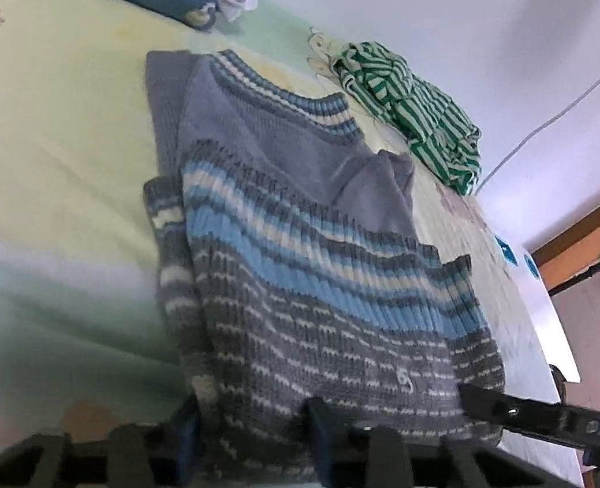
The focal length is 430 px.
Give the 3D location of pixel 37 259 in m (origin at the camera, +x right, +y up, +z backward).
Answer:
(-0.108, -0.004, -0.154)

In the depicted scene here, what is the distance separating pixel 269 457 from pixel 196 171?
4.99 inches

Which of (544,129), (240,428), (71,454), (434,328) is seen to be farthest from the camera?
(544,129)

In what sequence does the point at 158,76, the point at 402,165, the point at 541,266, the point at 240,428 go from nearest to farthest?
the point at 240,428 < the point at 158,76 < the point at 402,165 < the point at 541,266

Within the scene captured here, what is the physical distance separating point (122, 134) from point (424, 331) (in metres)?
0.207

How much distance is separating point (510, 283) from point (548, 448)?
0.237m

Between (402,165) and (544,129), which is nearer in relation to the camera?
(402,165)

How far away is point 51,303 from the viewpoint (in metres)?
0.149

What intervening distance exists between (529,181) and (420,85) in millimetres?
678

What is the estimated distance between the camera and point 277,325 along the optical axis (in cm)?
16.6

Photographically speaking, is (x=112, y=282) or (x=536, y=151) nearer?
(x=112, y=282)

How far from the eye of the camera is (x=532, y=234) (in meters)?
1.342

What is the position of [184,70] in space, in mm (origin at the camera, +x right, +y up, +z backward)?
(-82, 130, -290)

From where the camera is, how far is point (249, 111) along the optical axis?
0.323m

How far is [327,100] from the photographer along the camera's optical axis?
0.390 meters

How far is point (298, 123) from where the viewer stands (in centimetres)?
35.6

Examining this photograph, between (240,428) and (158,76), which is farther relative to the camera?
(158,76)

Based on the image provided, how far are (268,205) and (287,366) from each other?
3.46 inches

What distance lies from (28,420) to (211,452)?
6.7 centimetres

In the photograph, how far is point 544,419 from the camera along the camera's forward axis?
198 millimetres

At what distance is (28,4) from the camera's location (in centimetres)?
25.1

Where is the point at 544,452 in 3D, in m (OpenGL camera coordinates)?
(0.255, -0.200, -0.347)

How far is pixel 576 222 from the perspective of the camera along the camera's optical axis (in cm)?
132.8
